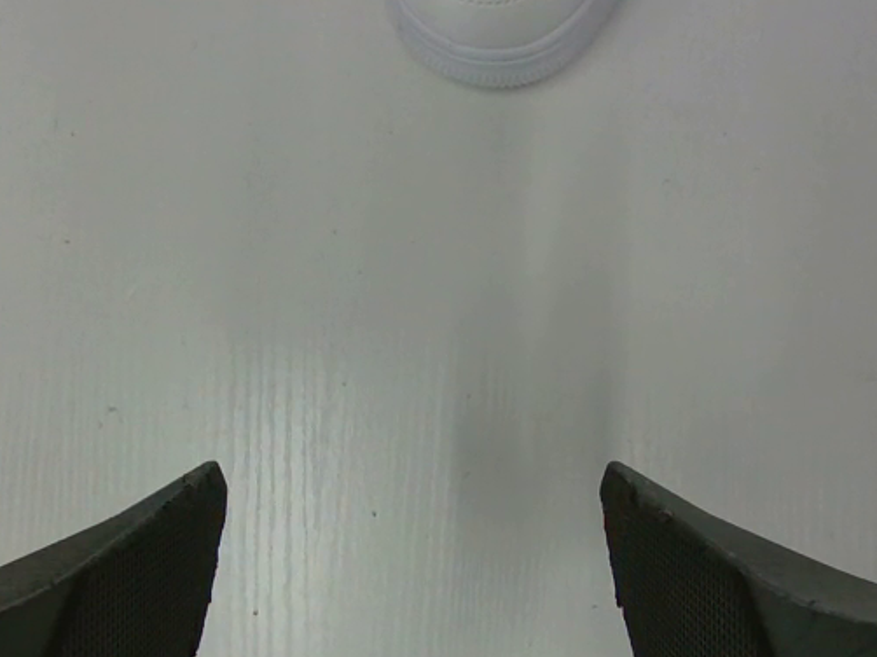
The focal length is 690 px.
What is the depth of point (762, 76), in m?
0.240
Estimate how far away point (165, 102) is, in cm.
27.1
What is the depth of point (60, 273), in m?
0.275
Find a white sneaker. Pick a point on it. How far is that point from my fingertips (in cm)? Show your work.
Where the fingertips would meet: at (408, 479), depth ≈ 14.9 cm
White sneaker: at (500, 25), depth ≈ 21.6 cm
Ahead = object depth − fingertip depth = 21.6 − 14.9 = 6.7 cm
Right of the fingertips ≈ 2.8 cm
Down from the fingertips ≈ -13.5 cm
Total distance = √(ahead² + right² + down²) = √(6.7² + 2.8² + (-13.5)²) = 15.3 cm
